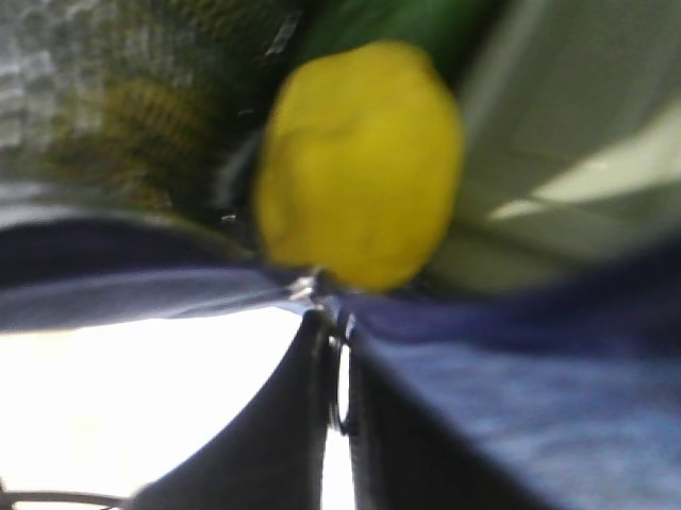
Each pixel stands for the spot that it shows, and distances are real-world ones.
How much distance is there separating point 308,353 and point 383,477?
3.7cm

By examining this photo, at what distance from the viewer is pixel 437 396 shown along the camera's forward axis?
199mm

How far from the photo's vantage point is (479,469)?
0.063m

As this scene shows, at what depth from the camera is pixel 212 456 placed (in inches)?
2.63

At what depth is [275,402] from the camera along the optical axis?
8.1 centimetres

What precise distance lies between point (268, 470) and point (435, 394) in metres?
0.147

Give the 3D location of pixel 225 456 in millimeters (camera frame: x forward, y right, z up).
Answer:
(66, -15, -28)

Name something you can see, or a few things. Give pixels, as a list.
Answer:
- pale green lunch box lid (575, 128)
- yellow lemon (356, 164)
- green cucumber (426, 21)

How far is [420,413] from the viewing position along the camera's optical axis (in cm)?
7.8

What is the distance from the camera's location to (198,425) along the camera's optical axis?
24.4 cm

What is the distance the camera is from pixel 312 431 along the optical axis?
73mm

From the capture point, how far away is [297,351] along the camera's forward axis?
0.096 m

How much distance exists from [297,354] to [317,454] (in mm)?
28

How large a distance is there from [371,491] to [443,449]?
13mm

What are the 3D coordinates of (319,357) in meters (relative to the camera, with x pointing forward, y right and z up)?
(0.095, -0.004, -0.022)
